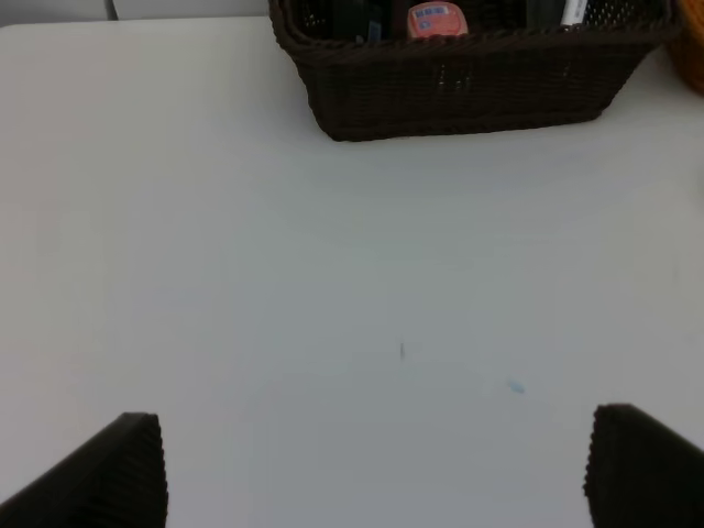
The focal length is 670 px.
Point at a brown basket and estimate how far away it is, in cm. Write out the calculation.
Location: (462, 83)
Edges: (298, 70), (633, 70)
Apparent span = 633 - 298 = 335 px
Real span ≈ 17.7 cm
Depth = focal length * real span / apparent span = 670 * 17.7 / 335 = 35.4 cm
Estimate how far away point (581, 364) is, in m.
0.299
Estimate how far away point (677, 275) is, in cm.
33.2
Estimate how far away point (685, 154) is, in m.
0.386
